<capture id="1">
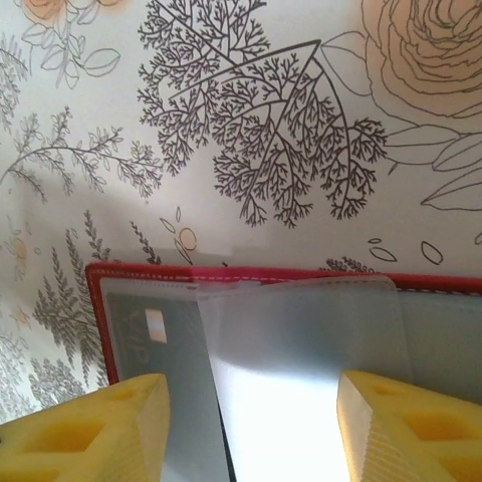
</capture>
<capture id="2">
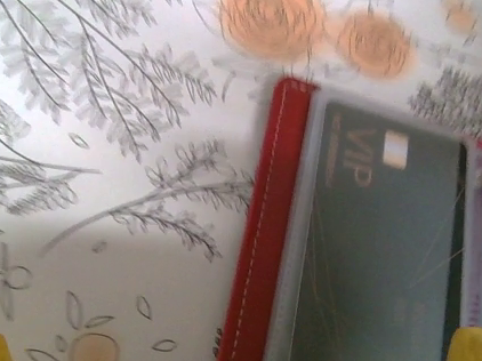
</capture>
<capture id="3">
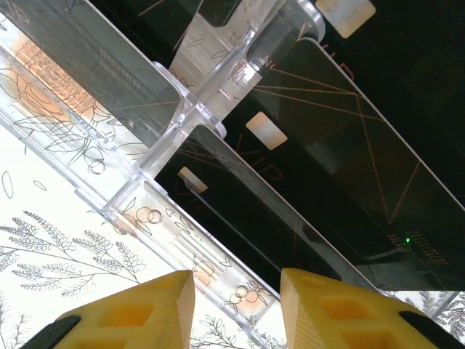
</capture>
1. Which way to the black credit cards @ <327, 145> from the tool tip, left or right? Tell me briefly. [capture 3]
Right!
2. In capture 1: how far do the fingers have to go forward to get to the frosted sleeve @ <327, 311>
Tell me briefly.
Approx. 0.9 cm.
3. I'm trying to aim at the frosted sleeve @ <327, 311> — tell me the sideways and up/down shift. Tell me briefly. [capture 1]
1.8 cm right and 1.6 cm up in the gripper's frame.
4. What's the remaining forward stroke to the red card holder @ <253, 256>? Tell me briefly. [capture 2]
About 4.2 cm, forward only.
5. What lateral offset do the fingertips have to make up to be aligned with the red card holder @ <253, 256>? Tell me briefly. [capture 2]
0.7 cm right or so.
